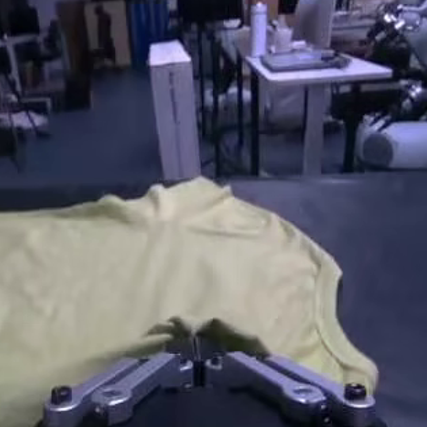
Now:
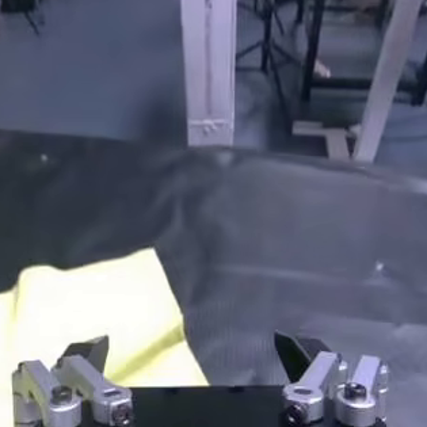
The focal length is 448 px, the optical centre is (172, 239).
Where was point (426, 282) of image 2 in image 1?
[322, 211]
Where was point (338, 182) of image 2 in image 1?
[273, 183]
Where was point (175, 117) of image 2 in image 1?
hidden
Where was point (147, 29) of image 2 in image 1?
[114, 159]
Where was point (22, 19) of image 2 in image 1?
[6, 159]
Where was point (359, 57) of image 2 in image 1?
[293, 165]
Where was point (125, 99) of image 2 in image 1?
hidden
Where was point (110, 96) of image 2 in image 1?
hidden
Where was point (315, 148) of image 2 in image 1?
hidden
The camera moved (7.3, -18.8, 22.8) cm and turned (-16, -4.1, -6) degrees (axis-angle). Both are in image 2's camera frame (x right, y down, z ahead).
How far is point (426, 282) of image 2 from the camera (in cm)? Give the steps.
Match in image 1: (322, 211)
Lens distortion: small
Without the rotation = (322, 211) rotated by (16, 4.1, 6) degrees = (377, 97)
Shift in y = 97 - 282 = -185 px
Pixels from centre = 97 - 239 = -142 px
Depth = (focal length × move down - pixels from centre × move ahead) / shift = (448 × (-18.8) - (-142) × 22.8) / (-185) = (-8422.4 - (-3237.6)) / (-185) = -5184.8 / (-185) = 28.0 cm
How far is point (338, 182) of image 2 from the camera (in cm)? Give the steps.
Match in image 1: (273, 183)
Lens distortion: small
Without the rotation = (273, 183) rotated by (16, 4.1, 6) degrees = (329, 59)
Shift in y = 59 - 182 = -123 px
Pixels from centre = 59 - 239 = -180 px
Depth = (focal length × move down - pixels from centre × move ahead) / shift = (448 × (-18.8) - (-180) × 22.8) / (-123) = (-8422.4 - (-4104)) / (-123) = -4318.4 / (-123) = 35.1 cm
